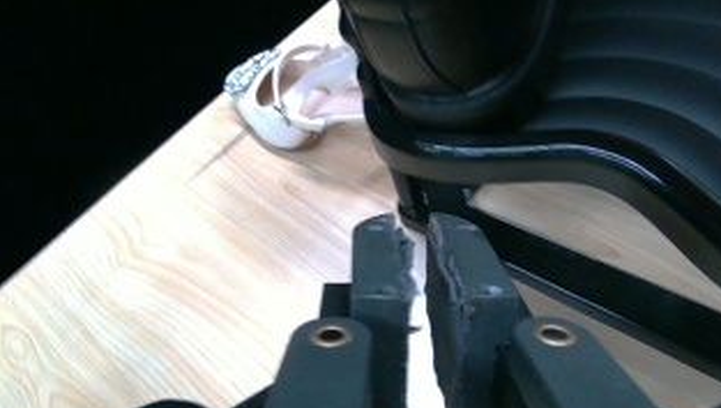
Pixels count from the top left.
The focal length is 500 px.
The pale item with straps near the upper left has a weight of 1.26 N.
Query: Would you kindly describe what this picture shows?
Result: A dark two-fingered gripper reaches over a light wood-grain surface towards a black, ribbed, chair-like object, with a white shoe with a patterned toe lying behind it.
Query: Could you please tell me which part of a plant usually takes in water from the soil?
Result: The roots usually take in water from the soil.
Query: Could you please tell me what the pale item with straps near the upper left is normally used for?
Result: Wearing on a foot
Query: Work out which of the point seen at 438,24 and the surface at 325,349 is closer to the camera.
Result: the surface at 325,349
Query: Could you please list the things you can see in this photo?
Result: A white strapped shoe, a black padded chair-like object, a dark gripper and a light wood-grain surface are in view.
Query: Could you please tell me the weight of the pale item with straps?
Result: 1.26 N
